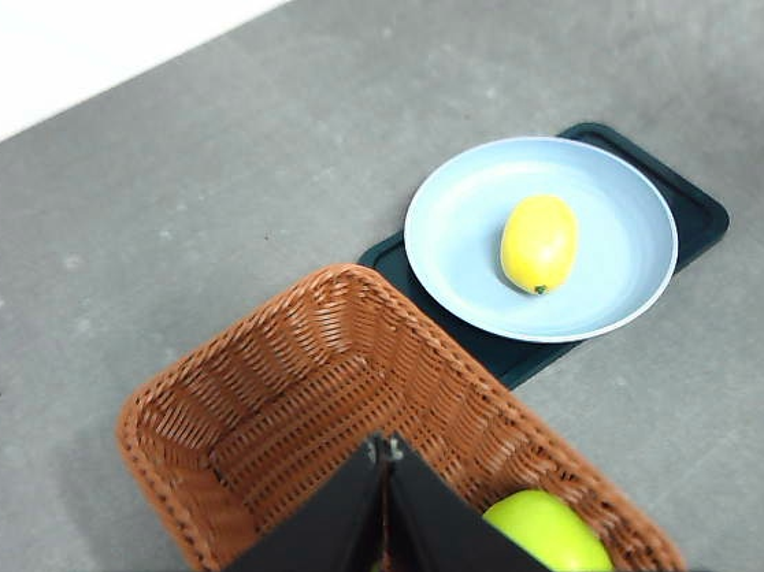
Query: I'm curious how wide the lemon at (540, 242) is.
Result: That'd be about 5.3 centimeters.
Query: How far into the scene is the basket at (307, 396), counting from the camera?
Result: 44.0 centimeters, roughly.
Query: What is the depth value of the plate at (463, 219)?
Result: Roughly 51.7 centimeters from the viewpoint.
